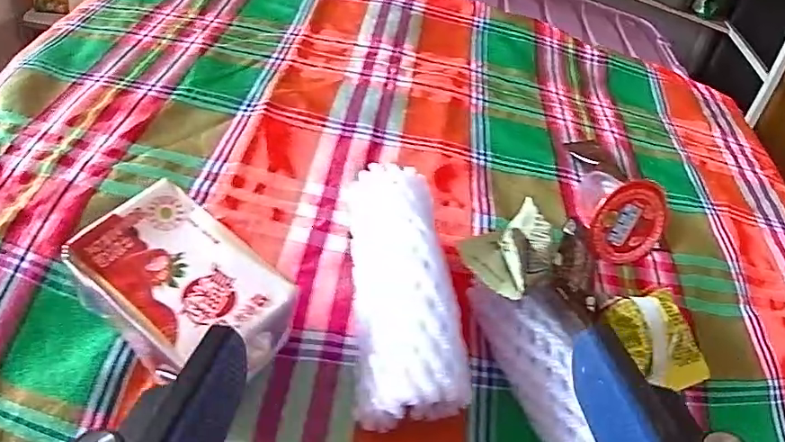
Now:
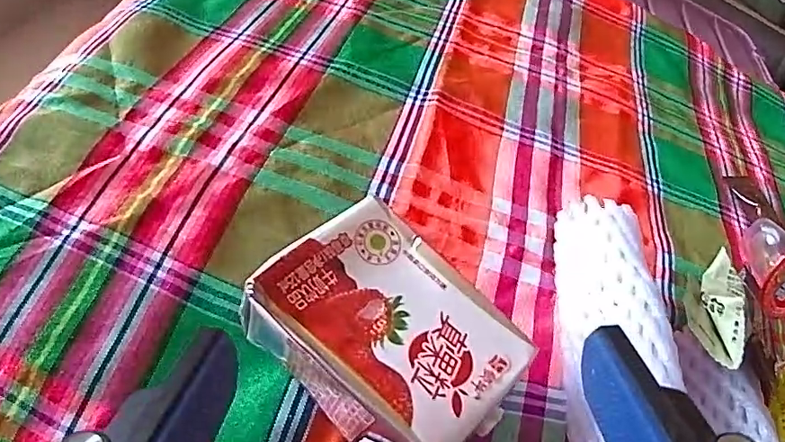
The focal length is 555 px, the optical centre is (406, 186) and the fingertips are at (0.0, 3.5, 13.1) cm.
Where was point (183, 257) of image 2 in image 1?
[41, 250]
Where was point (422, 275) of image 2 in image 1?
[200, 235]
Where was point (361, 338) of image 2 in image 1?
[145, 284]
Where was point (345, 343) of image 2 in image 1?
[131, 288]
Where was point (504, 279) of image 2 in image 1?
[310, 248]
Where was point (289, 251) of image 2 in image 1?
[97, 224]
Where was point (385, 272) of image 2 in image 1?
[170, 235]
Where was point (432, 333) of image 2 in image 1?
[204, 279]
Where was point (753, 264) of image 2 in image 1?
[586, 215]
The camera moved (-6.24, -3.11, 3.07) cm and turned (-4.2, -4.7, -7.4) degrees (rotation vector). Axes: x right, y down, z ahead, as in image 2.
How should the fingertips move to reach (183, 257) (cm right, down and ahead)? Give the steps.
In image 1: (41, 250)
Lens distortion: significant, but it mostly cancels in the depth
Corrected for the turn = (41, 250) rotated by (4.2, 4.7, 7.4) degrees = (101, 165)
Shift in y = 165 - 257 = -92 px
Pixels from centre = 165 - 186 = -21 px
Depth = (focal length * move down - pixels from centre * move ahead) / shift = (555 * (-3.11) - (-21) * 3.07) / (-92) = (-1726.05 - (-64.47)) / (-92) = -1661.58 / (-92) = 18.1 cm
Right of the camera ≈ -7.8 cm
Down from the camera ≈ 2.5 cm
Offset = (right, down, depth) - fingertips = (-7.8, 2.5, 18.1) - (0.0, 3.5, 13.1) = (-7.8, -1.0, 5.0) cm
If I closed now, would that point be between the fingertips? no
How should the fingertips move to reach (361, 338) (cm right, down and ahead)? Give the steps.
In image 1: (145, 284)
Lens distortion: too large to triangulate
Depth by eye ≈ 14.3 cm
Right of the camera = (x - centre x) * depth / focal length = (361 - 406) * 14.3 / 555 = -1.2 cm
Down from the camera = (y - centre y) * depth / focal length = (338 - 186) * 14.3 / 555 = 3.9 cm
Offset = (right, down, depth) - fingertips = (-1.2, 3.9, 14.3) - (0.0, 3.5, 13.1) = (-1.2, 0.4, 1.2) cm
If I closed now, would that point be between the fingertips? maybe
